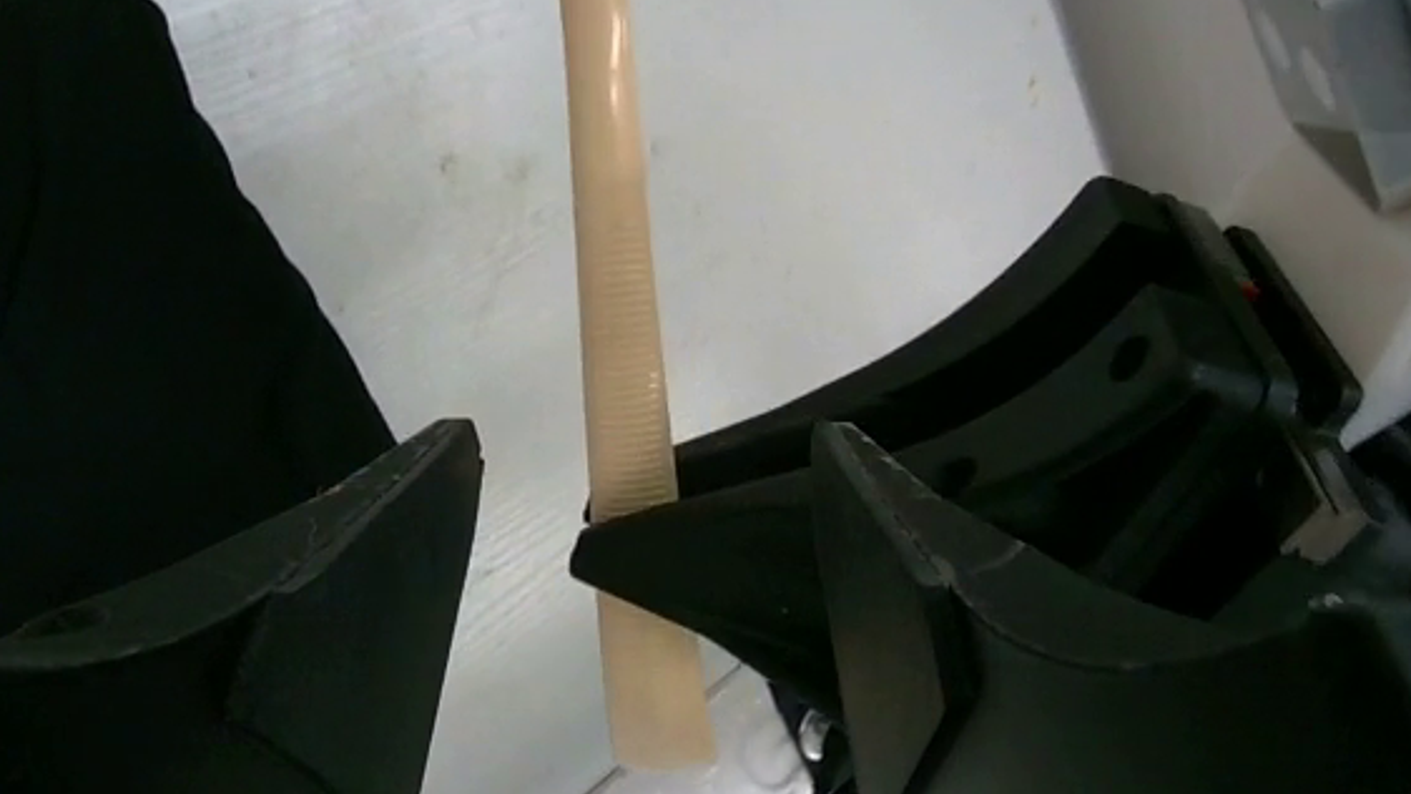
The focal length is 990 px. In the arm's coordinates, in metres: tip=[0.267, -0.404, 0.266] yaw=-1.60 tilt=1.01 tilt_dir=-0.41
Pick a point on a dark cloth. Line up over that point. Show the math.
Dark cloth: pixel (124, 383)
Spot straight below the gripper: (352, 390)
Error right in the picture ≈ -0.071 m
Error up in the picture ≈ 0.005 m
Picture right, in the arm's axes = (cos(yaw), sin(yaw)) = (cos(-1.60), sin(-1.60)) = (-0.029, -1.000)
Picture up, in the arm's axes = (-sin(yaw), cos(yaw)) = (1.000, -0.029)
Move = error right × picture right + error up × picture up = -0.071 × (-0.029, -1.000) + 0.005 × (1.000, -0.029) = (0.007, 0.071) m
Target = tip + move = (0.267, -0.404) + (0.007, 0.071) = (0.274, -0.333) m
Distance to move = √(0.007² + 0.071²) = 0.071 m
Lined up before moving (within 0.02 m)? 0.071 ≥ 0.02, so no
